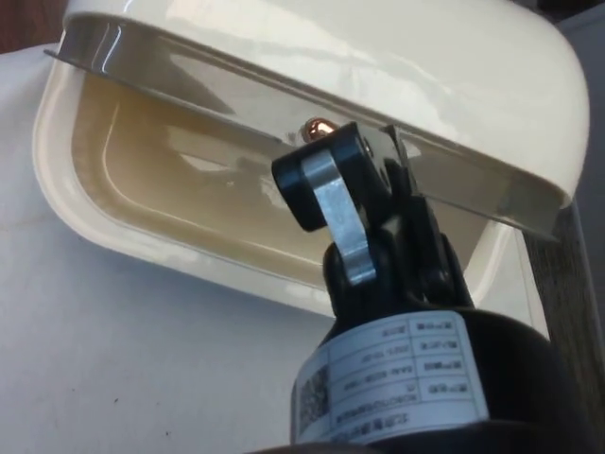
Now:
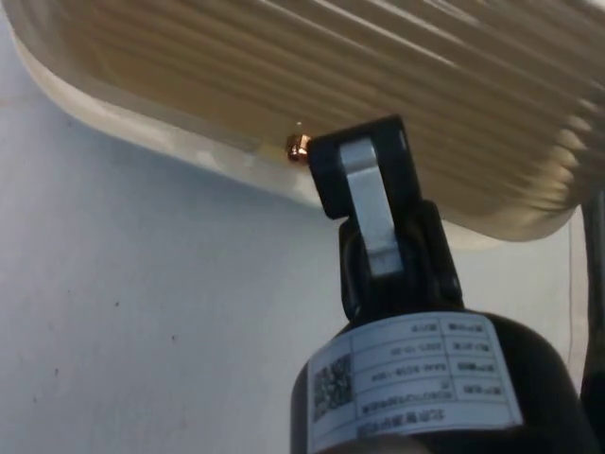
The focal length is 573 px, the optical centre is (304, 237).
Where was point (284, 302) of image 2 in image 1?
[270, 392]
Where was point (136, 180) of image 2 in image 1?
[136, 283]
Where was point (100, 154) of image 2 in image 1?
[106, 262]
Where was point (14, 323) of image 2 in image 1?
[23, 419]
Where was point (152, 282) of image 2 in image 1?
[149, 376]
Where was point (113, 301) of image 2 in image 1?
[113, 395]
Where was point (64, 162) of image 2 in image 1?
[75, 270]
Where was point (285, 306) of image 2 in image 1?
[271, 397]
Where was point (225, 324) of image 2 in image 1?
[216, 416]
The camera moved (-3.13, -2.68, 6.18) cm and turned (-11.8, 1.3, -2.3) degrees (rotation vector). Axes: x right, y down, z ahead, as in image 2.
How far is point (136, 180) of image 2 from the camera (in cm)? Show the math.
Same point in image 1: (136, 283)
Lens distortion: small
Without the rotation = (136, 283) rotated by (11.8, -1.3, 2.3) degrees = (121, 157)
Shift in y = 157 − 180 = -23 px
Pixels from centre = 157 − 237 = -80 px
Depth = (focal length × move down − pixels from centre × move ahead) / shift = (573 × (-2.68) − (-80) × 6.18) / (-23) = (-1535.64 − (-494.4)) / (-23) = -1041.24 / (-23) = 45.3 cm
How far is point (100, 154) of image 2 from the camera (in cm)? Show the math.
Same point in image 1: (106, 262)
Lens distortion: small
Without the rotation = (106, 262) rotated by (11.8, -1.3, 2.3) degrees = (90, 134)
Shift in y = 134 − 154 = -20 px
Pixels from centre = 134 − 237 = -103 px
Depth = (focal length × move down − pixels from centre × move ahead) / shift = (573 × (-2.68) − (-103) × 6.18) / (-20) = (-1535.64 − (-636.54)) / (-20) = -899.1 / (-20) = 45.0 cm
